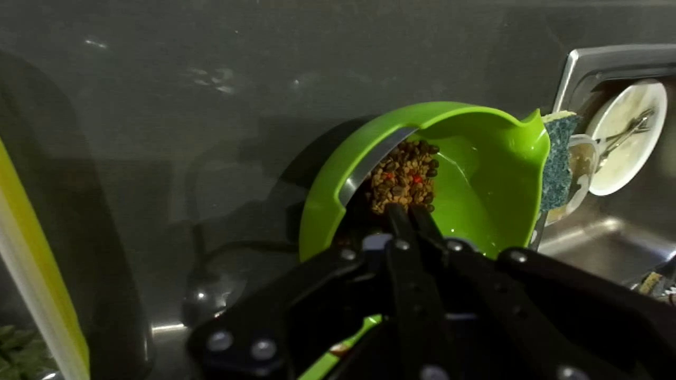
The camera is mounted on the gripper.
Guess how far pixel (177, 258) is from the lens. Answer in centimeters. 27.2 cm.
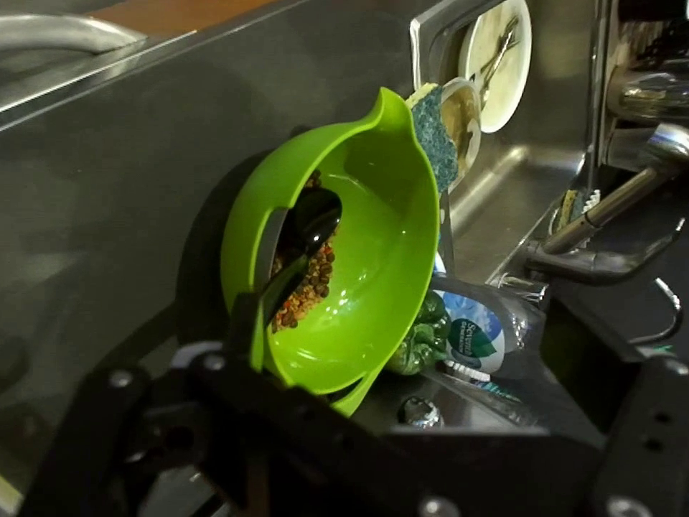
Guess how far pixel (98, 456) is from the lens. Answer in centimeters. 8.4 cm.
